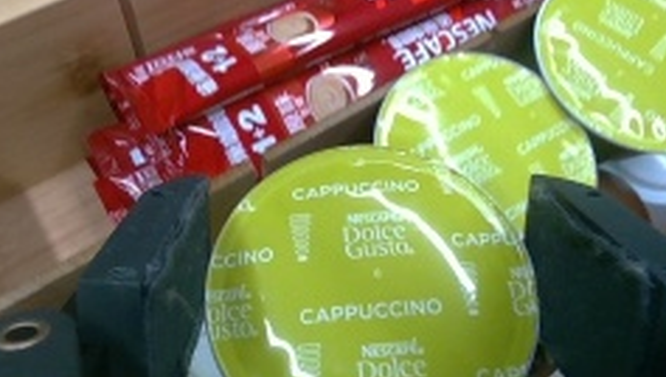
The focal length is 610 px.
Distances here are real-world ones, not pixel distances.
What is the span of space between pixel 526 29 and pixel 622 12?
0.078 feet

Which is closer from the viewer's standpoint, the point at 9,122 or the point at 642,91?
the point at 642,91

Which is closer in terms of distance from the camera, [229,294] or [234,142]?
[229,294]

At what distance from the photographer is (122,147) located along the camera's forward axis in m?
0.176

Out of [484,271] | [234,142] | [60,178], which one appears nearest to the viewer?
[484,271]

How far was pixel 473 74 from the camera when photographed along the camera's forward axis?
0.476 feet

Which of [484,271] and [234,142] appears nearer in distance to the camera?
[484,271]

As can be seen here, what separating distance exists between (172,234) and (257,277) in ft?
0.051

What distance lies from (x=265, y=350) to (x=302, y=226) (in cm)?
1.9

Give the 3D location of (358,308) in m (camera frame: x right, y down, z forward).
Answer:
(0.003, 0.017, 0.087)

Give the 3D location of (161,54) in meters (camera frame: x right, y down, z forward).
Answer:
(-0.050, -0.039, 0.175)

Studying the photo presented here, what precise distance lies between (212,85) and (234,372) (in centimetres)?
8.8

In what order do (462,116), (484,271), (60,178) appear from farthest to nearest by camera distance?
1. (60,178)
2. (462,116)
3. (484,271)

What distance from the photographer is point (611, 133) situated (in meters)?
0.144

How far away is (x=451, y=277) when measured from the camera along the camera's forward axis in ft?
0.290

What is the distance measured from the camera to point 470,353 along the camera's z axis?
3.38 inches

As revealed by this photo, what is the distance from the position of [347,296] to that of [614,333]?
0.035 m

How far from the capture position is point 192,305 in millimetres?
87

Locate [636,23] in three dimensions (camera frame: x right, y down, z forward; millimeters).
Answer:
(76, -41, 155)

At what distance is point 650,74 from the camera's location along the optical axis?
0.149 metres

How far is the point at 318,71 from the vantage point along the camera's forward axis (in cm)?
16.9

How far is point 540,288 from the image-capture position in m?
0.094

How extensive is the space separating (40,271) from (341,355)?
13.4 cm
